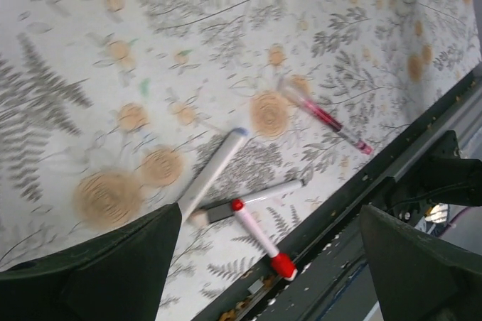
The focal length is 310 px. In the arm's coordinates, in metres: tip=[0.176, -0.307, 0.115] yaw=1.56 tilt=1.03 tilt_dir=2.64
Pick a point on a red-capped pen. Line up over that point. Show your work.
Red-capped pen: pixel (283, 265)
Where the gripper would land: (191, 197)
Offset right in the image: about 0.091 m
Offset up in the image: about -0.070 m
Image right, in the arm's axes = (cos(yaw), sin(yaw)) = (cos(1.56), sin(1.56)) = (0.011, 1.000)
Image up, in the arm's axes = (-sin(yaw), cos(yaw)) = (-1.000, 0.011)
Move = offset right * image right + offset up * image up = 0.091 * (0.011, 1.000) + (-0.070) * (-1.000, 0.011) = (0.071, 0.090) m
Target = tip + move = (0.176, -0.307) + (0.071, 0.090) = (0.247, -0.217) m
Distance to move = sqrt(0.071^2 + 0.090^2) = 0.115 m
Lined up to begin with (within 0.02 m)? 0.115 >= 0.02, so no
